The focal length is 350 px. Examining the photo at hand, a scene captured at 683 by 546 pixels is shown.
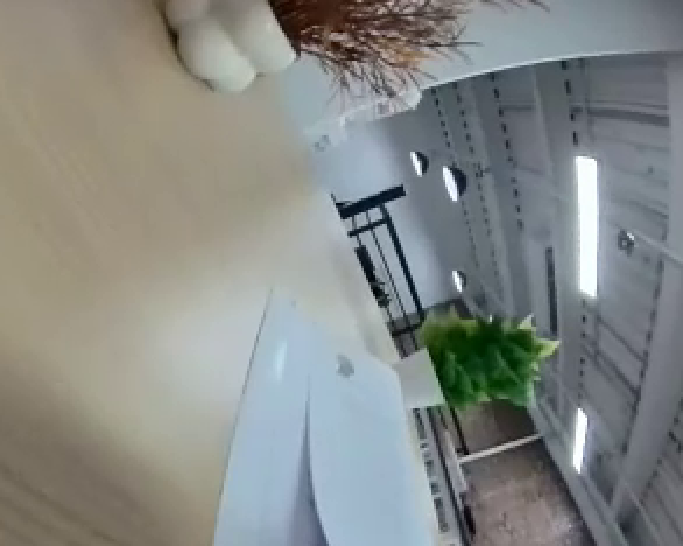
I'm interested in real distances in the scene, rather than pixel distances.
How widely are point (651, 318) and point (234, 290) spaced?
11.910 feet

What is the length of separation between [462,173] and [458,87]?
123.7 centimetres

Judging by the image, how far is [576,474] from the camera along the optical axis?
323.2 centimetres

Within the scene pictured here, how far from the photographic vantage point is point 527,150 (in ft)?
14.274

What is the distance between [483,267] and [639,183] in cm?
281.4

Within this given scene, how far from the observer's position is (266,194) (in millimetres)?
394

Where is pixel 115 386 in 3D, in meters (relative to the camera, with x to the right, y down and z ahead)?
(-0.079, 0.033, 0.110)

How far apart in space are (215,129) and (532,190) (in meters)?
4.955

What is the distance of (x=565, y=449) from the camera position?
11.448 feet

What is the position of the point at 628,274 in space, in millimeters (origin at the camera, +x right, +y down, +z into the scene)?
(2655, -178, 2780)

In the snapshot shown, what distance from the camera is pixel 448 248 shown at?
5320 mm

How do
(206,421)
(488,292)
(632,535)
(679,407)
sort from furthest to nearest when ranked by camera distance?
(488,292) > (632,535) > (679,407) > (206,421)

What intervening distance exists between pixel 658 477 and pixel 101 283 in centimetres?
451.6

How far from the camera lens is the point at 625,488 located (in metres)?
2.597

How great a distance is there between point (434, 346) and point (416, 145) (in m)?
5.240

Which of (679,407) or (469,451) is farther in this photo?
(469,451)

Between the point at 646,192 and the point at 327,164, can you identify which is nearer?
the point at 646,192

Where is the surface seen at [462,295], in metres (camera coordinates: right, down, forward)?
(1.883, 0.286, 5.406)

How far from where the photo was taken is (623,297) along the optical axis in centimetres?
291.7

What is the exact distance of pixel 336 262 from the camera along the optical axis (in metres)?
0.646

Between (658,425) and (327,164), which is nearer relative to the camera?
(658,425)

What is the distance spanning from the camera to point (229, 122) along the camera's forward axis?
36.5cm

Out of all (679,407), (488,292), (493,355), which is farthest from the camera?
(488,292)
